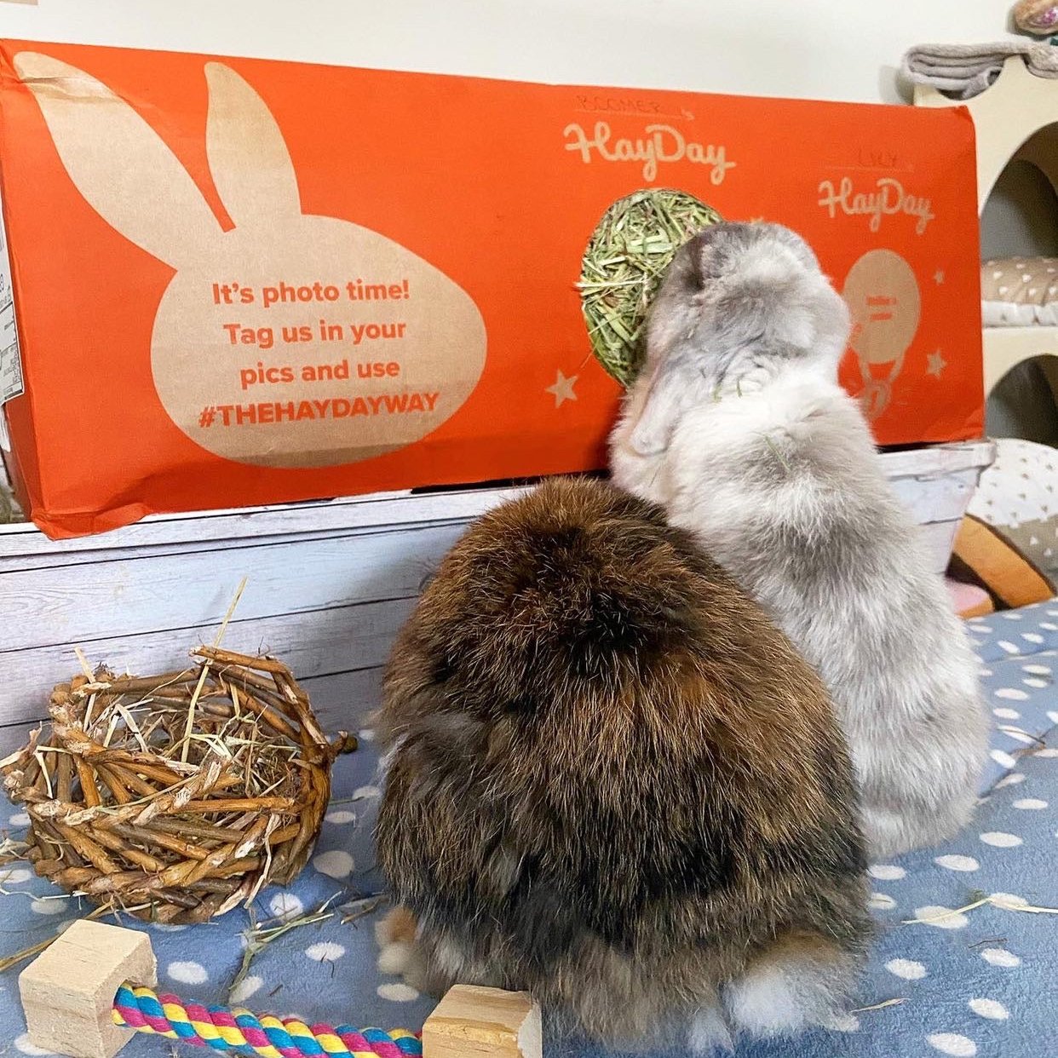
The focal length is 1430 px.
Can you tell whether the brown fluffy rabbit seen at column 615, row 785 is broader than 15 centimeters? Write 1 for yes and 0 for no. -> 1
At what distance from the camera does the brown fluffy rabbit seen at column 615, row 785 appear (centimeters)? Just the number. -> 52.9
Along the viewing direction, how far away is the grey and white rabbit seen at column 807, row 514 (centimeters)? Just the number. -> 64.4
